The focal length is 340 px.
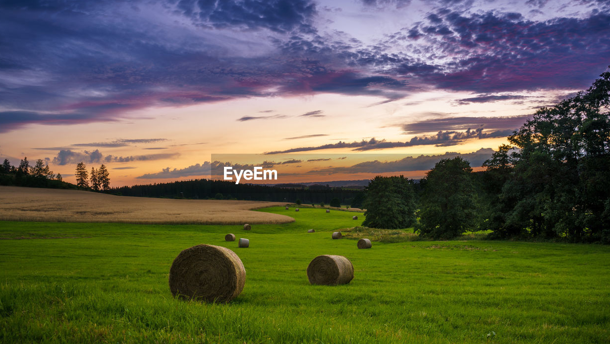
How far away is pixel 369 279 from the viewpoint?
17933 mm

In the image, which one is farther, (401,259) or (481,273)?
(401,259)

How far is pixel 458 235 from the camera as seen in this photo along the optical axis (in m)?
43.7

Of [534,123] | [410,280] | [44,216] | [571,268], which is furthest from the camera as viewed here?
[44,216]

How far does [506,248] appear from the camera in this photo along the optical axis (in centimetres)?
3190

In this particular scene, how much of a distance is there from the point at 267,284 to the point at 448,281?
9220 mm

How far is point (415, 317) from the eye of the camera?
9262 millimetres

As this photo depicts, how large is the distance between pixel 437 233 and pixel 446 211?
3234 millimetres

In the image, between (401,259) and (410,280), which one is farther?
(401,259)

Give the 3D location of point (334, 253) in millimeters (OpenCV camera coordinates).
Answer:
(2919, 8161, 34081)

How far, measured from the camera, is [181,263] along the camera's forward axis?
39.0 feet

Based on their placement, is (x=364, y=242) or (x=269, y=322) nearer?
(x=269, y=322)

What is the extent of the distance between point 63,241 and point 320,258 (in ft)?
103

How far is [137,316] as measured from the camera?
5.84m

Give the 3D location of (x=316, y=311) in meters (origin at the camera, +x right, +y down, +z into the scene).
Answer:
(0.33, 4.05, 9.93)

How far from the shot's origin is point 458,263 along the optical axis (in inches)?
958

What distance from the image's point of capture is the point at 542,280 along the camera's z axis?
17276 millimetres

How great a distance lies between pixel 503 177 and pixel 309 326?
41.2 meters

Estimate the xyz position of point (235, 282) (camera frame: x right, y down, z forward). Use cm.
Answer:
(-232, 370, 1145)

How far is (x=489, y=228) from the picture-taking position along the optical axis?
40297 mm

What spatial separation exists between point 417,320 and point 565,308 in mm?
5598

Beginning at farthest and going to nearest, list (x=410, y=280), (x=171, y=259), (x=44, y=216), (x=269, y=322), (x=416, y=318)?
(x=44, y=216) → (x=171, y=259) → (x=410, y=280) → (x=416, y=318) → (x=269, y=322)

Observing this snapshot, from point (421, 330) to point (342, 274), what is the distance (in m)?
8.71
